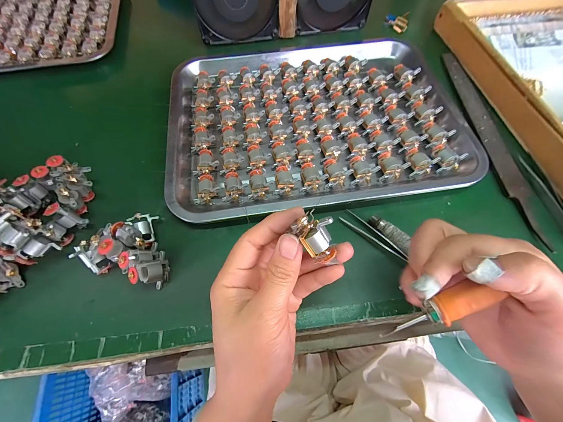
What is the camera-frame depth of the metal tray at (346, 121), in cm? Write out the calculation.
Edges: (165, 195), (486, 152)
Physical span across the line of sight: about 41.1 cm
Span in the image = sqrt((486 - 165)^2 + (195 - 152)^2) = 324 px
Focal length: about 250 px
Distance = focal length * physical span / span in the image = 250 * 41.1 / 324 = 31.7 cm
